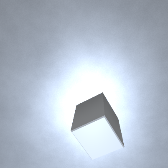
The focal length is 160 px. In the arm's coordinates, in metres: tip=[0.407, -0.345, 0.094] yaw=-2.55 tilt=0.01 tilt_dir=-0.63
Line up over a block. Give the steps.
Block: at (97, 127)
Going straight down, the gripper lands at: (85, 78)
Gap right in the picture ≈ 0.012 m
Gap up in the picture ≈ -0.026 m
Picture right, in the arm's axes = (cos(yaw), sin(yaw)) = (cos(-2.55), sin(-2.55)) = (-0.830, -0.558)
Picture up, in the arm's axes = (-sin(yaw), cos(yaw)) = (0.558, -0.830)
Move = gap right × picture right + gap up × picture up = 0.012 × (-0.830, -0.558) + (-0.026) × (0.558, -0.830) = (-0.024, 0.015) m
Target = tip + move = (0.407, -0.345) + (-0.024, 0.015) = (0.383, -0.330) m
Length of the move = √((-0.024)² + 0.015²) = 0.028 m
Lined up before moving (within 0.02 m)? 0.028 ≥ 0.02, so no
